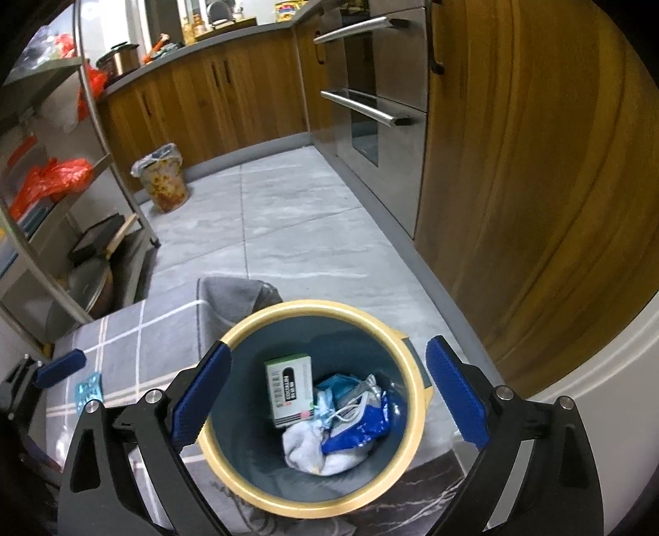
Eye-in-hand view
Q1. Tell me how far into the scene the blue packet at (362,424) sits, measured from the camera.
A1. 315 mm

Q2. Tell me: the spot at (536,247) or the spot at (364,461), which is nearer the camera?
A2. the spot at (536,247)

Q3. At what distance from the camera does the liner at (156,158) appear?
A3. 895 mm

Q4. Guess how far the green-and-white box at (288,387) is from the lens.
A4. 367 mm

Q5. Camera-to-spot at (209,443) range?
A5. 209 mm

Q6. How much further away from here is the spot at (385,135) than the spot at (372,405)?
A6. 211 mm

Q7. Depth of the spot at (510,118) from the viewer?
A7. 210 mm

